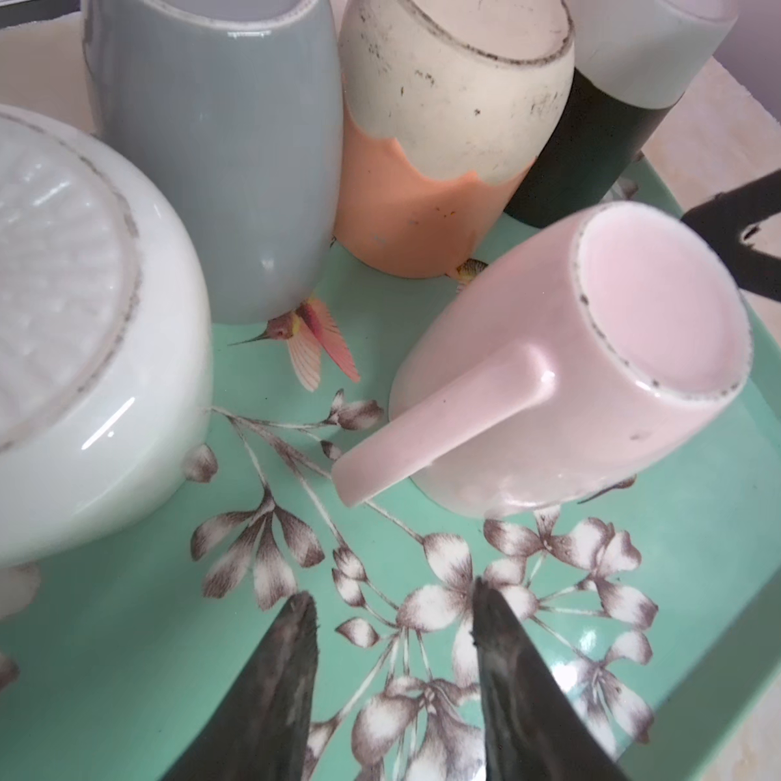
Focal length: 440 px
If I nudge the pink mug at x=585, y=356 horizontally to decrease its separation from the gripper, does it move left or right? -> left
With the gripper at the image centre, which of its sides is more likely to bump the pink mug at x=585, y=356, left or right? -> right
